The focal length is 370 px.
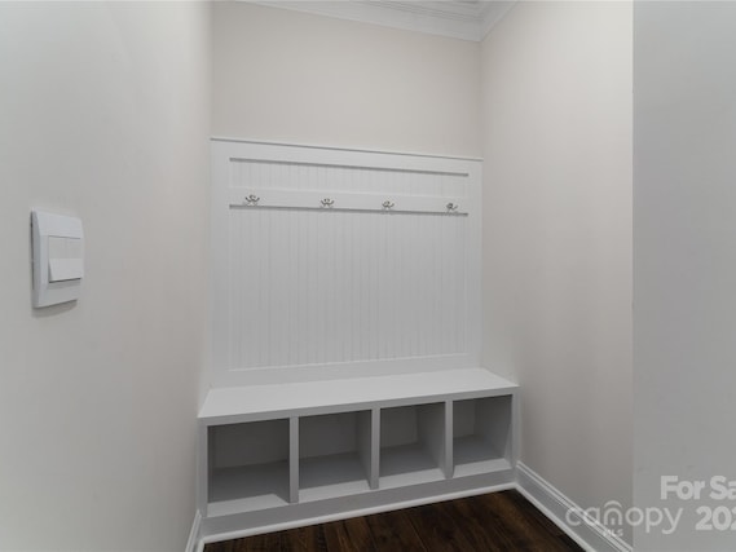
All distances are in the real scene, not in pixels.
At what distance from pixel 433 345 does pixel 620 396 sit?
1028mm

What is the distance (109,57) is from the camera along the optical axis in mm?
682

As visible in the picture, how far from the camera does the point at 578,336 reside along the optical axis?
1562 millimetres

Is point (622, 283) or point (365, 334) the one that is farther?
point (365, 334)

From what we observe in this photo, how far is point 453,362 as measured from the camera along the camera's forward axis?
224 centimetres

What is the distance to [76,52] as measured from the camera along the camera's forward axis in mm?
568

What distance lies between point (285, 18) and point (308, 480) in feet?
7.97

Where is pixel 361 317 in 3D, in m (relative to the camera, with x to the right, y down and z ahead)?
(-0.03, 0.24, 2.13)

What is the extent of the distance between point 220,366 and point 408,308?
107 cm

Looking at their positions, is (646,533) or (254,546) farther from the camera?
(254,546)

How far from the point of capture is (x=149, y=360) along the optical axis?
921mm

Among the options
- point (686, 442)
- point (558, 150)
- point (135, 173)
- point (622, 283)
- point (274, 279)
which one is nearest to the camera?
point (686, 442)

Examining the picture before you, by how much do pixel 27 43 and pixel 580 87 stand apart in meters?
1.80

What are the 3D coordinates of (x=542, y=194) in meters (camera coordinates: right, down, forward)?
(0.86, -0.40, 1.79)

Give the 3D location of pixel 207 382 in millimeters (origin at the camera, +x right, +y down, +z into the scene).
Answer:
(-792, 526, 1866)

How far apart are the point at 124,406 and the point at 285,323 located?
1.26 metres

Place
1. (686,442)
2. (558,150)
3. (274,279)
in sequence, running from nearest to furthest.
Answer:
(686,442) → (558,150) → (274,279)

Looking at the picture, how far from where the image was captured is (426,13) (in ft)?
7.15

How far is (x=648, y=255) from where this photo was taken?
52 centimetres

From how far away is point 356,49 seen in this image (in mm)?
2124

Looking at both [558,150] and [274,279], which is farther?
[274,279]

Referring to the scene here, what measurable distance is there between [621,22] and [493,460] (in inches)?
81.8

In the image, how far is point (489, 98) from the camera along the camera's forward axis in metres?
2.20
